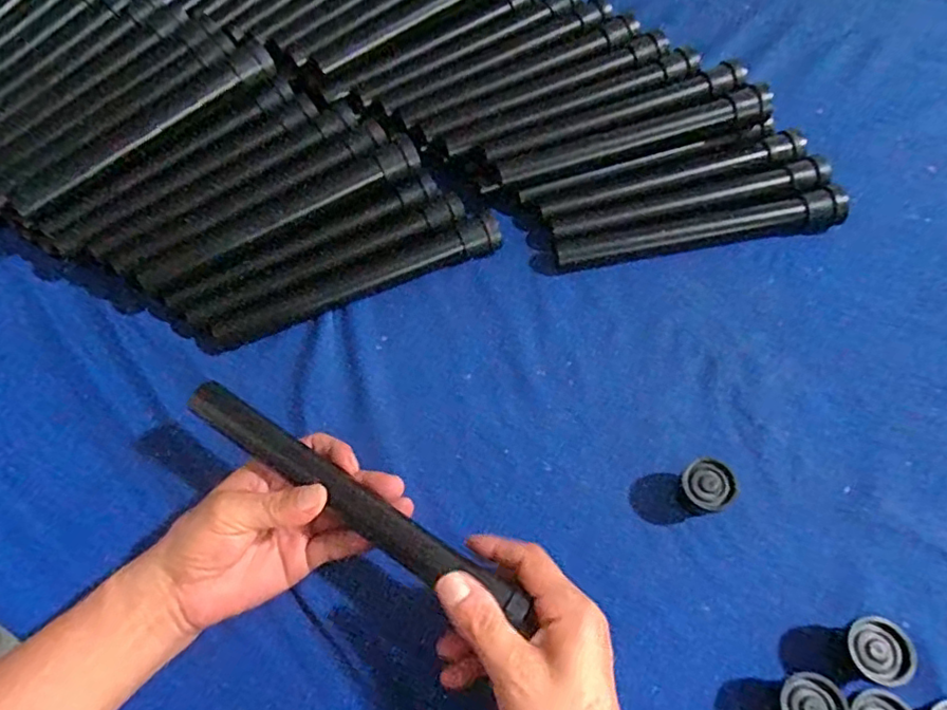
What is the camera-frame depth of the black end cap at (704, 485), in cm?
42.0
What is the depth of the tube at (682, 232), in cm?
52.0
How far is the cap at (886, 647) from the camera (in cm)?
36.5
